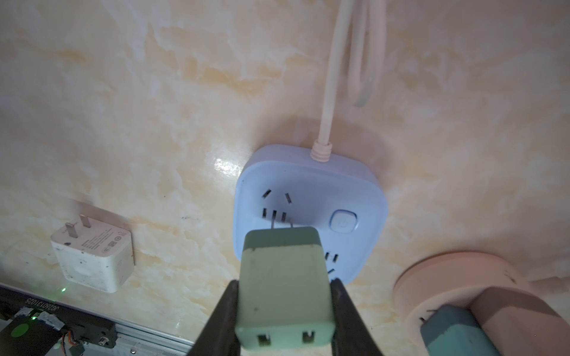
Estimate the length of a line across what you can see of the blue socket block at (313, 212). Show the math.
True size ≈ 9.5 cm
Endpoints: (235, 195), (382, 228)
Size in the image = √((382 - 235)² + (228 - 195)²) = 151 px
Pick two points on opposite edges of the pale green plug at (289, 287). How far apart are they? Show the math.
True size ≈ 3.8 cm
Endpoints: (238, 290), (330, 286)
Size in the image = √((330 - 238)² + (290 - 286)²) = 92 px
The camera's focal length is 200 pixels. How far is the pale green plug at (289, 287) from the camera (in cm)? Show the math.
Depth = focal length · true size / size in the image = 200 · 3.8 / 92 = 8.3 cm
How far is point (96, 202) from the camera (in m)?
0.188
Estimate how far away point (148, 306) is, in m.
0.270
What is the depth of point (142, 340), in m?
0.321
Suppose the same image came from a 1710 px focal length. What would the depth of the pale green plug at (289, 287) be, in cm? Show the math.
Depth = focal length · true size / size in the image = 1710 · 3.8 / 92 = 70.6 cm
